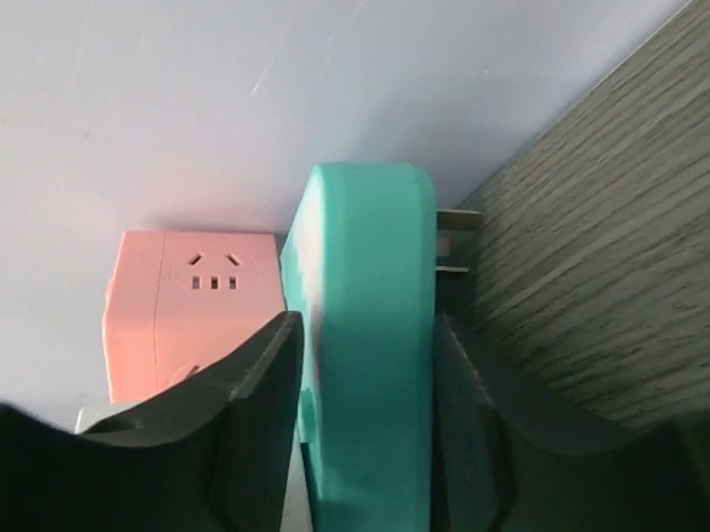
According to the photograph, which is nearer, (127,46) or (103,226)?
(127,46)

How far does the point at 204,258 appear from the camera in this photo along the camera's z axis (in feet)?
0.67

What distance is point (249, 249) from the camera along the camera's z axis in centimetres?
20.9

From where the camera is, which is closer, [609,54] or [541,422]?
[541,422]

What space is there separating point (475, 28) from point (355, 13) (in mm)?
27

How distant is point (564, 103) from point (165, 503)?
0.416 feet

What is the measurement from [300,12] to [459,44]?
0.04 metres

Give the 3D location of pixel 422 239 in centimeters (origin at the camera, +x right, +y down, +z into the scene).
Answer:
(1.7, -0.6, 13.7)

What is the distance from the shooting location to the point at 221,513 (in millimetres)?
74

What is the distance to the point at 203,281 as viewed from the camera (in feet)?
0.64

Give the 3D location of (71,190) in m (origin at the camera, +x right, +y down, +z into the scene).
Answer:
(-0.093, -0.025, 0.189)

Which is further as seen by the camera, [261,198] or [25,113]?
[261,198]

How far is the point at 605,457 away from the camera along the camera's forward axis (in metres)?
0.04

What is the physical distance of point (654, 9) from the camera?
0.11 meters

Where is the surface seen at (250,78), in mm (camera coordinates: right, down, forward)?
(-25, -46, 139)

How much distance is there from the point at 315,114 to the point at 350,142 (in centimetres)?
1.4

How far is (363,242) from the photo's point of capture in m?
0.13

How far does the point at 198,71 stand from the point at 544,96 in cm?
8.6

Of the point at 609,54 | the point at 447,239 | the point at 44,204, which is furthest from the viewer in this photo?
the point at 44,204

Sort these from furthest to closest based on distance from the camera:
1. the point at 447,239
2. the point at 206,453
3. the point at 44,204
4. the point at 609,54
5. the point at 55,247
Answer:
the point at 55,247 > the point at 44,204 > the point at 447,239 > the point at 609,54 > the point at 206,453

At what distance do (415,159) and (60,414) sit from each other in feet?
1.39

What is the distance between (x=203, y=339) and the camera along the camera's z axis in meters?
0.18

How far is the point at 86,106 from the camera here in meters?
0.15
